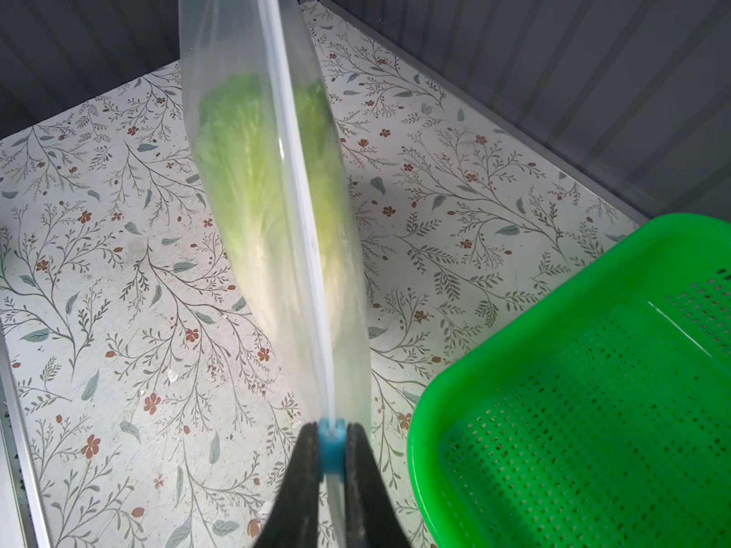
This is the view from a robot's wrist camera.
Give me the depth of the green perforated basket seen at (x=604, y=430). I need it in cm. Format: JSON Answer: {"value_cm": 29.4}
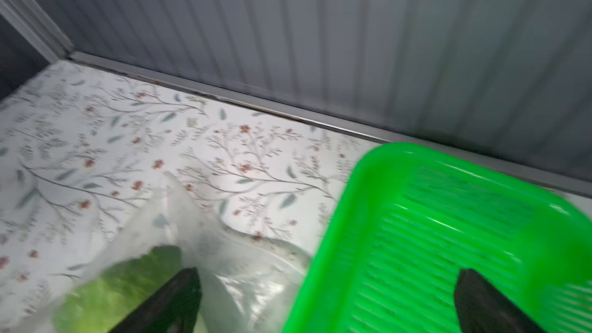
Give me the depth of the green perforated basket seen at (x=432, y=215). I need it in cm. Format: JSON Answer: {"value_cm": 36.5}
